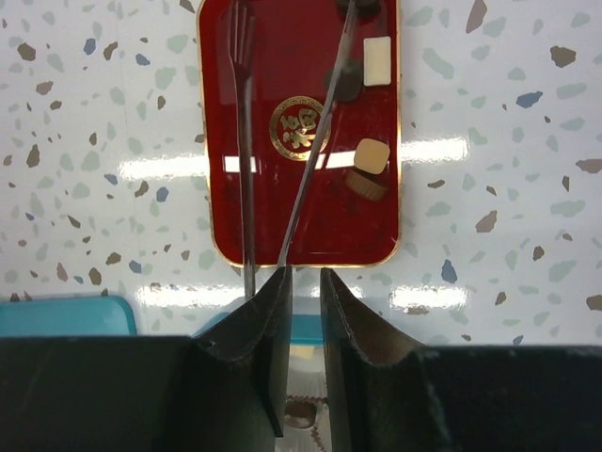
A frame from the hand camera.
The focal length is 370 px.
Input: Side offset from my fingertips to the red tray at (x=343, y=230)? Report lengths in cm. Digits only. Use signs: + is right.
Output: +3.3
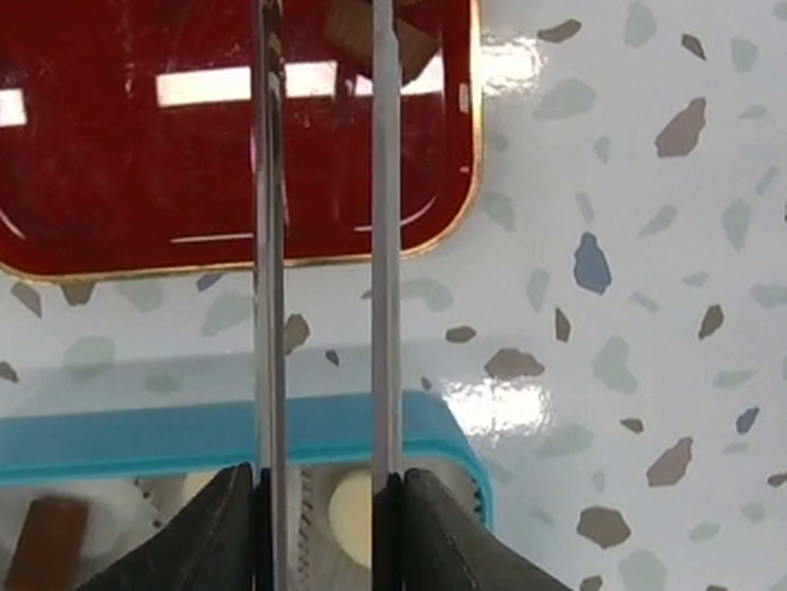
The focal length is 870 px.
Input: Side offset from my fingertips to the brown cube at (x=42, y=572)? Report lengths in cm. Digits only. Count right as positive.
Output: -9.7
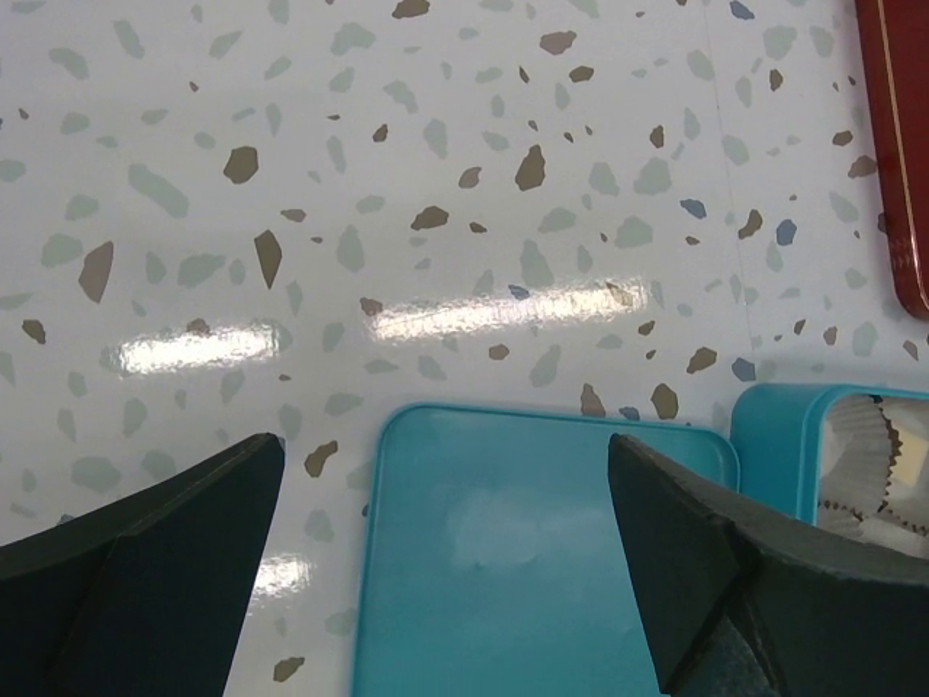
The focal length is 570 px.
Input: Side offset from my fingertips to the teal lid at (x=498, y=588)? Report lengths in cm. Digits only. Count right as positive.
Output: +2.0
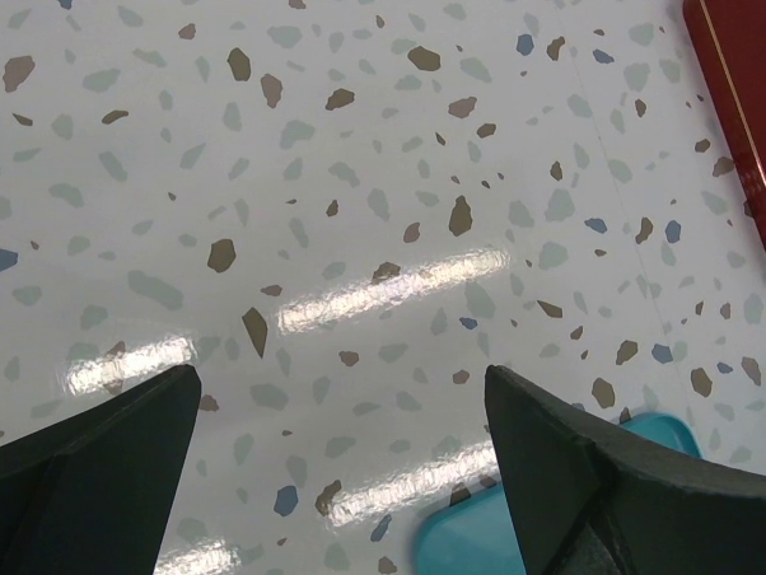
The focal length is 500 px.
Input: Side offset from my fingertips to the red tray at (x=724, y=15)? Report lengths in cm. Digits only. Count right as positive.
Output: +26.7
